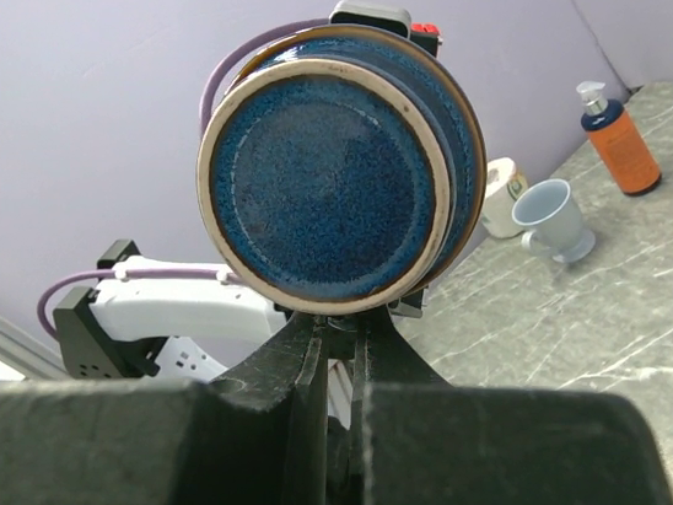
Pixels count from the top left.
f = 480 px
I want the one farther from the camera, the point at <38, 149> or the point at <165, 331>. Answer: the point at <38, 149>
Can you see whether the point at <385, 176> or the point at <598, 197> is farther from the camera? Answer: the point at <598, 197>
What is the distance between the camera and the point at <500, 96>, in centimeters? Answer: 80.7 cm
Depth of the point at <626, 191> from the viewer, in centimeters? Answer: 65.7 cm
